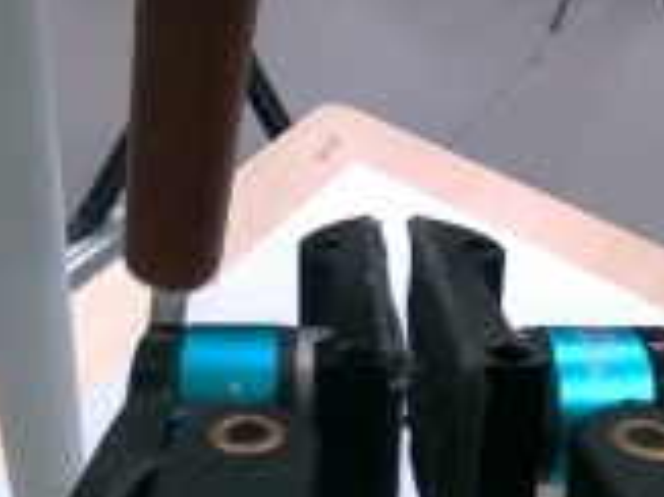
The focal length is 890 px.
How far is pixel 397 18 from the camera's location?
97.20 inches

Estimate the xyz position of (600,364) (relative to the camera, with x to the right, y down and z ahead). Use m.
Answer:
(0.025, 0.011, 0.082)

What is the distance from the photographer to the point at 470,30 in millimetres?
2484

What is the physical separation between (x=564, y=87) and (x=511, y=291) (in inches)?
70.59

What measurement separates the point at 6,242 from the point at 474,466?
4.15 inches

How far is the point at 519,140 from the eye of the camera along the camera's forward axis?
206.3cm

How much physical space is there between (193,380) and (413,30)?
7.971 feet

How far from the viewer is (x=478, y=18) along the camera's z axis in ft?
8.382

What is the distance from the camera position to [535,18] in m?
2.622

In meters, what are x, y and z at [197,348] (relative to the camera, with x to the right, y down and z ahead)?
(-0.013, 0.010, 0.086)

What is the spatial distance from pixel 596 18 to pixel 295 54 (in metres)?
1.034

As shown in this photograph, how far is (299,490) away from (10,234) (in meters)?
0.109

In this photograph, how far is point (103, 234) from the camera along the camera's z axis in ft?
5.083

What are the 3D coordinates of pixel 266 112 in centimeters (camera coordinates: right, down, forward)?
(-12.3, -25.3, 164.3)

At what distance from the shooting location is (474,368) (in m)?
0.080

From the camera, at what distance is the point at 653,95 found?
2.360m

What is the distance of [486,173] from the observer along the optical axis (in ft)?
2.559
